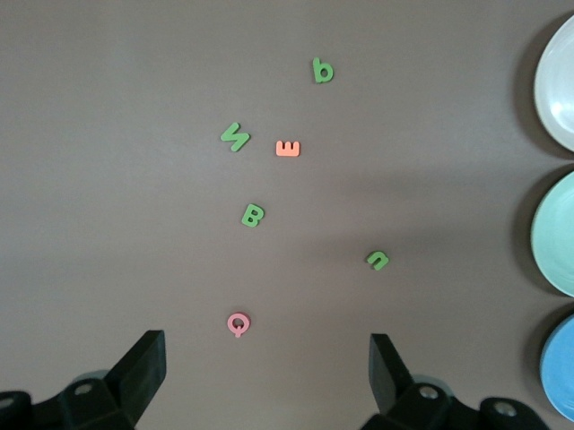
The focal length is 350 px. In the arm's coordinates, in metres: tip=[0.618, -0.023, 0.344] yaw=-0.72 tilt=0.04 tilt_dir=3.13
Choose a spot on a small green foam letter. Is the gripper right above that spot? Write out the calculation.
Small green foam letter: pixel (319, 67)
Where the gripper would land: (289, 234)
Error right in the image ≈ 0.046 m
Error up in the image ≈ 0.231 m
Image right, in the arm's axes = (cos(yaw), sin(yaw)) = (cos(-0.72), sin(-0.72)) = (0.752, -0.659)
Image up, in the arm's axes = (-sin(yaw), cos(yaw)) = (0.659, 0.752)
Move = error right * image right + error up * image up = 0.046 * (0.752, -0.659) + 0.231 * (0.659, 0.752) = (0.187, 0.143) m
Target = tip + move = (0.618, -0.023) + (0.187, 0.143) = (0.805, 0.120) m
Length of the move = sqrt(0.187^2 + 0.143^2) = 0.235 m
Lined up (within 0.02 m)? 0.235 >= 0.02, so no
